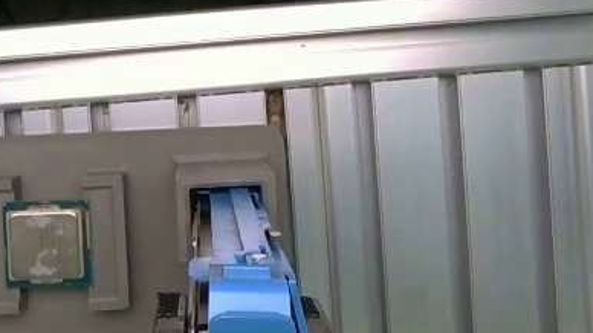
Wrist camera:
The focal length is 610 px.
The physical width of the processor comes out to 3.7 cm.
In the real scene, the processor seen at x=45, y=246 and the grey holder tray seen at x=149, y=153 are separated by 5.9 cm, point to point.
Checking the disk against the processor, the one with less depth is the disk.
